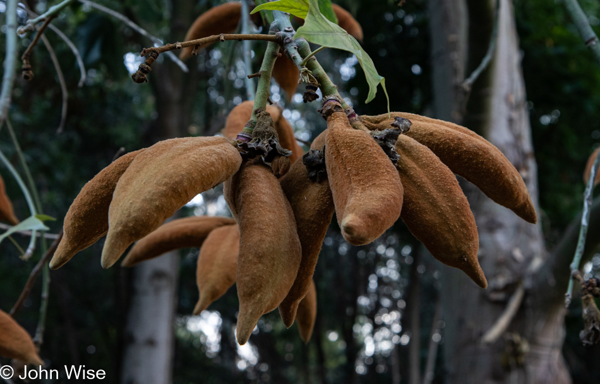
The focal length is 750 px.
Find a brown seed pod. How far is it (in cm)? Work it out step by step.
Location: (307, 225)
Opposite edges: (288, 327), (323, 132)
Size in the image = √((323 − 288)² + (327 − 132)²) = 198 px
True size ≈ 9.5 cm
Distance from the camera = focal length × true size / size in the image = 750 × 9.5 / 198 = 36.0 cm
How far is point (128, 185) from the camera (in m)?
0.321
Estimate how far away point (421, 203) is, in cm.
34.0
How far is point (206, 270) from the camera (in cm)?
47.0
